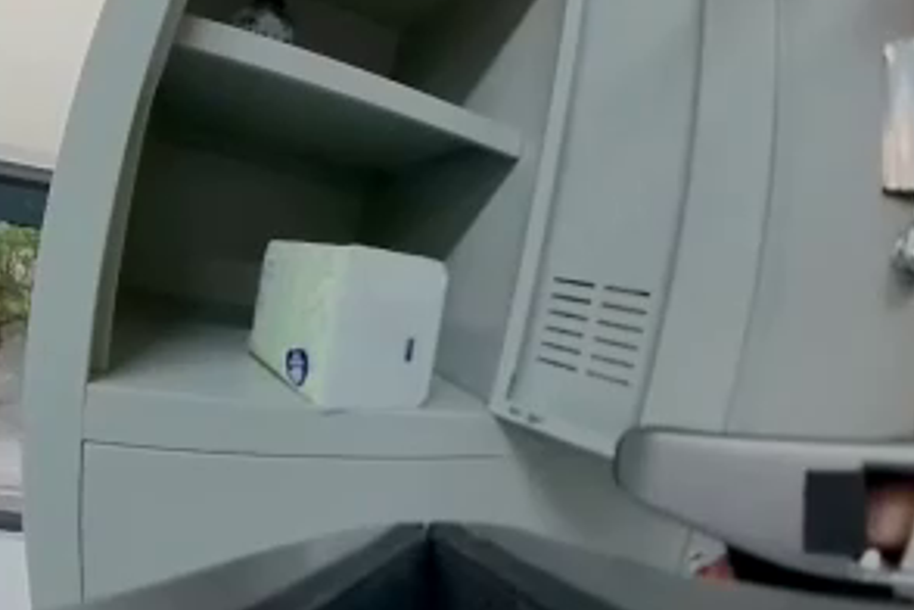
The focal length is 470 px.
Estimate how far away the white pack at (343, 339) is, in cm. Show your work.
Physical size ≈ 8.8 cm
Edges: (332, 408), (359, 248)
Size in the image = √((359 − 332)² + (408 − 248)²) = 162 px
Distance = focal length × physical size / size in the image = 470 × 8.8 / 162 = 25.5 cm
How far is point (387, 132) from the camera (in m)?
0.368
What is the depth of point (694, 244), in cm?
23.6
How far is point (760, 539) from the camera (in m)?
0.086
